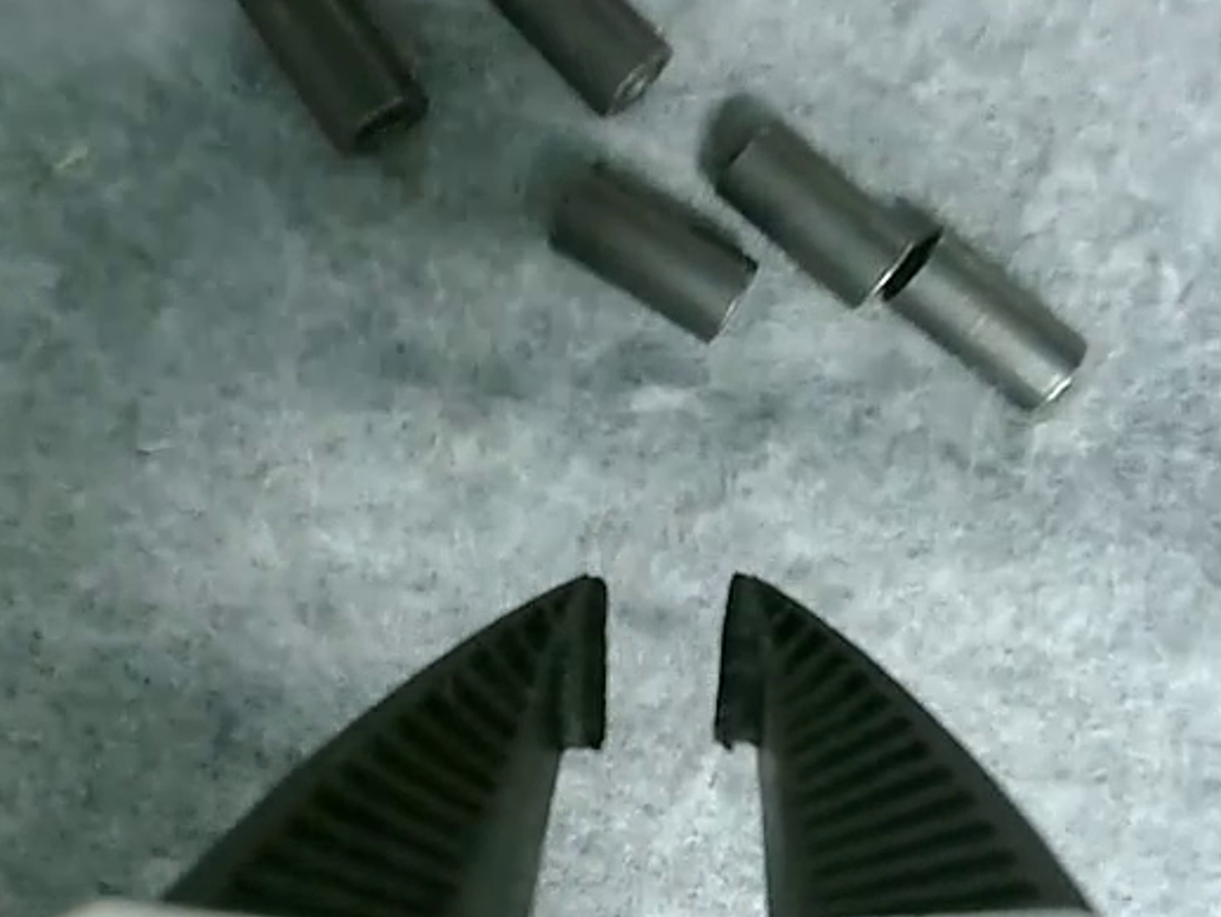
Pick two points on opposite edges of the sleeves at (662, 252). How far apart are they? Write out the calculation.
True span ≈ 3.7 cm
Edges: (559, 188), (737, 299)
Apparent span = √((737 - 559)² + (299 - 188)²) = 210 px
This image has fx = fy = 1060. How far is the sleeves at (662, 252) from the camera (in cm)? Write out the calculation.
Distance from the camera = focal length · true span / apparent span = 1060 · 3.7 / 210 = 18.7 cm
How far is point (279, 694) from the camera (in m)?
0.193
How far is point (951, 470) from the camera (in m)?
0.200
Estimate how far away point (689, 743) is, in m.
0.200
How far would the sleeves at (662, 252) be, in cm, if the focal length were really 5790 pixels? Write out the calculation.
Distance from the camera = focal length · true span / apparent span = 5790 · 3.7 / 210 = 102.0 cm
